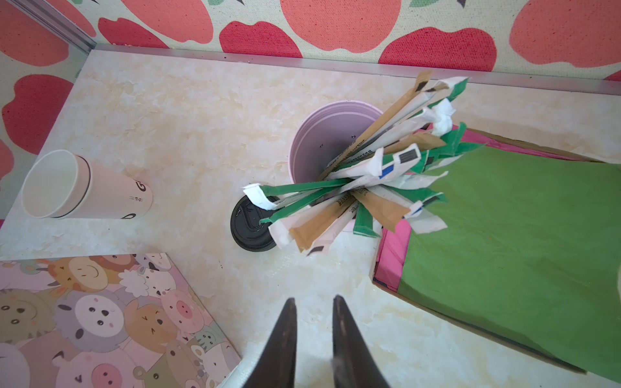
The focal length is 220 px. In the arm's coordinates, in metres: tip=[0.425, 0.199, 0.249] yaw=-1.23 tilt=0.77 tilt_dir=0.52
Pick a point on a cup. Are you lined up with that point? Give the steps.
Cup: at (72, 188)
Where the gripper would land if lowered straight down: (339, 274)
Offset right in the picture ≈ -0.332 m
Offset up in the picture ≈ 0.096 m
Picture right, in the arm's axes = (cos(yaw), sin(yaw)) = (cos(-1.23), sin(-1.23)) = (0.334, -0.942)
Picture up, in the arm's axes = (-sin(yaw), cos(yaw)) = (0.942, 0.334)
Move = offset right * picture right + offset up * picture up = -0.332 * (0.334, -0.942) + 0.096 * (0.942, 0.334) = (-0.020, 0.345) m
Target = tip + move = (0.425, 0.199) + (-0.020, 0.345) = (0.405, 0.544) m
Distance to move = sqrt((-0.020)^2 + 0.345^2) = 0.346 m
Lined up (within 0.02 m)? 0.346 >= 0.02, so no
